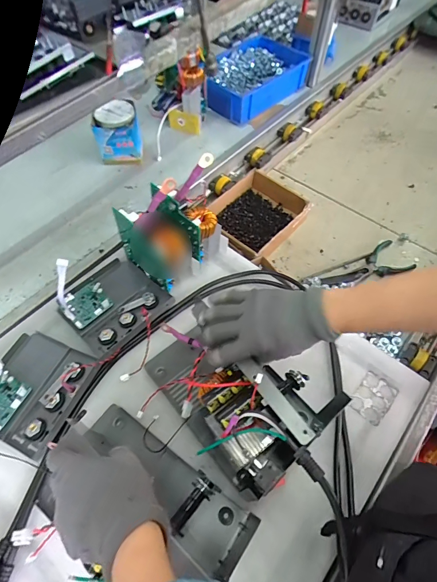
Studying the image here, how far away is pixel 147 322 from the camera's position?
0.551 meters

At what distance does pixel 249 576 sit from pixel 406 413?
0.316m

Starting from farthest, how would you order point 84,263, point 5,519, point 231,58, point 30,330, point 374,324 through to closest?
point 231,58 > point 84,263 > point 30,330 > point 5,519 > point 374,324

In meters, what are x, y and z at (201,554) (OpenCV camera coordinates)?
(-0.022, 0.328, 0.427)

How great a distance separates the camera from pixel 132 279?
0.639 meters

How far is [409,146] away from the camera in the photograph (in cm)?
93.5

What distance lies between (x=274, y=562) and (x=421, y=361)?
39.2cm

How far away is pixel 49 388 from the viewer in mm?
527

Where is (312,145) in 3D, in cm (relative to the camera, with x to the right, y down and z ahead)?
(25.1, -38.9, 91.3)

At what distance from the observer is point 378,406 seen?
1.740 ft

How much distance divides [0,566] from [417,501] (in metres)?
0.501

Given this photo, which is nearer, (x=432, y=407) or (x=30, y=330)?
(x=432, y=407)

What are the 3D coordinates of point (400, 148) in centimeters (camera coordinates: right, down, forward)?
(49.3, -38.8, 92.8)

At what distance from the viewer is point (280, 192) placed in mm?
845

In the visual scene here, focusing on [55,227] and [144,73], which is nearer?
[144,73]

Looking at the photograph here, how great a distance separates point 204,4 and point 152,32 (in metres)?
0.505

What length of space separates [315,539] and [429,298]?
0.337 m

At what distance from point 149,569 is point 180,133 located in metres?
0.877

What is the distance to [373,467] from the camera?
1.570 ft

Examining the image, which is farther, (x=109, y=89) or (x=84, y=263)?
(x=84, y=263)

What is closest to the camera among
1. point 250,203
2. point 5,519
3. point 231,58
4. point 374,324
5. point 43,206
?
point 374,324

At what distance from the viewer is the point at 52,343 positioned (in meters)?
0.559

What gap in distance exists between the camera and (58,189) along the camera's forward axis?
758 mm
